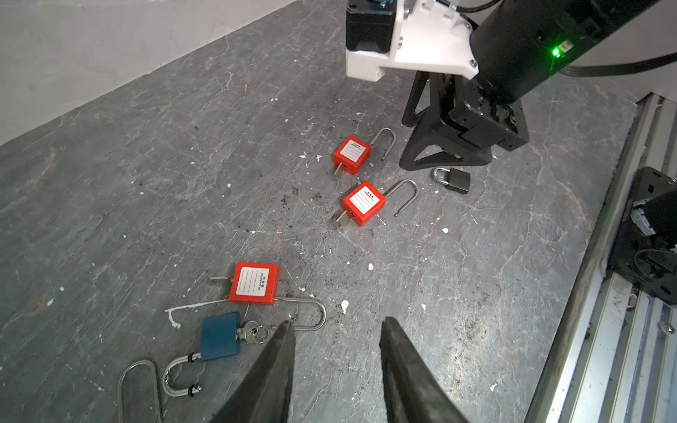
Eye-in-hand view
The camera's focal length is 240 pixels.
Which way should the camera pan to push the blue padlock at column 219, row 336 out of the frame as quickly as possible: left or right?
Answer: right
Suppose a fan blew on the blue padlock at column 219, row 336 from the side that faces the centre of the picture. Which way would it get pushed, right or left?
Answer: left
